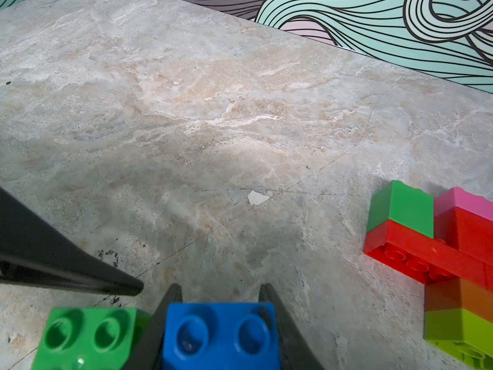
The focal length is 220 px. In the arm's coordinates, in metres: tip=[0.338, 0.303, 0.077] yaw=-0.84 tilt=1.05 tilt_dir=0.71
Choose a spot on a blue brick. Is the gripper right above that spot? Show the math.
Blue brick: at (202, 344)
Where the gripper would land: (211, 310)
Gap right in the image ~ -0.006 m
Gap up in the image ~ -0.014 m
Image right, in the arm's axes = (cos(yaw), sin(yaw)) = (cos(-0.84), sin(-0.84)) = (0.667, -0.745)
Image up, in the arm's axes = (-sin(yaw), cos(yaw)) = (0.745, 0.667)
Move = gap right * image right + gap up * image up = -0.006 * (0.667, -0.745) + (-0.014) * (0.745, 0.667) = (-0.014, -0.005) m
Target = tip + move = (0.338, 0.303) + (-0.014, -0.005) = (0.324, 0.298) m
Distance to move = sqrt((-0.014)**2 + (-0.005)**2) = 0.015 m
Lined up (within 0.02 m)? 0.015 < 0.02, so yes
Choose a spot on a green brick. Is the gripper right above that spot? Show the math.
Green brick: at (402, 203)
Where the gripper would land: (211, 310)
Gap right in the image ~ 0.153 m
Gap up in the image ~ 0.070 m
Image right, in the arm's axes = (cos(yaw), sin(yaw)) = (cos(-0.84), sin(-0.84)) = (0.667, -0.745)
Image up, in the arm's axes = (-sin(yaw), cos(yaw)) = (0.745, 0.667)
Move = gap right * image right + gap up * image up = 0.153 * (0.667, -0.745) + 0.070 * (0.745, 0.667) = (0.154, -0.067) m
Target = tip + move = (0.338, 0.303) + (0.154, -0.067) = (0.492, 0.236) m
Distance to move = sqrt(0.154**2 + (-0.067)**2) = 0.168 m
Lined up (within 0.02 m)? 0.168 >= 0.02, so no
